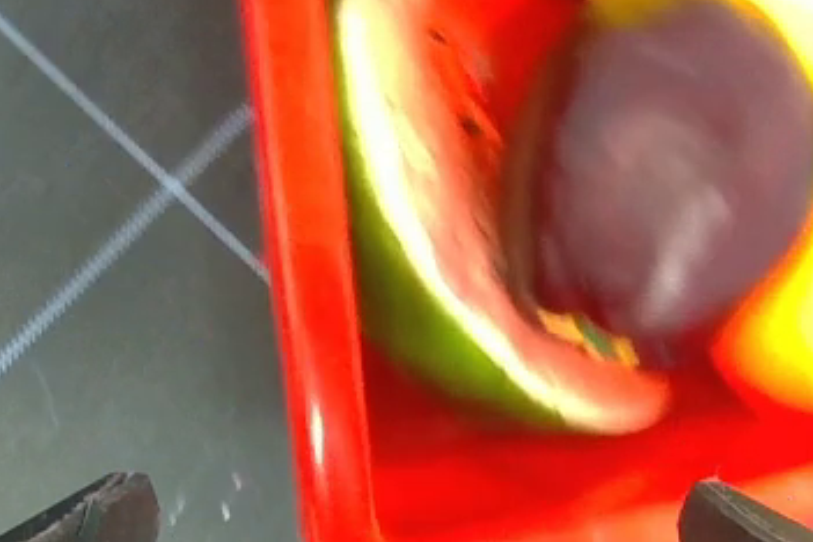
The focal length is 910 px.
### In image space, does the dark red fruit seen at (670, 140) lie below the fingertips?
No.

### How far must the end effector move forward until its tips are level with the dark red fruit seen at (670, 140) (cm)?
7.6 cm from the fingertips.

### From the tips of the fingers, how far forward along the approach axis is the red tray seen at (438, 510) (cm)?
The red tray seen at (438, 510) is 3.1 cm ahead.

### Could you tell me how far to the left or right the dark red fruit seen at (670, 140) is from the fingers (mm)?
Roughly 52 mm right.

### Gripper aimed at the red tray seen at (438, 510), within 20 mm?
No

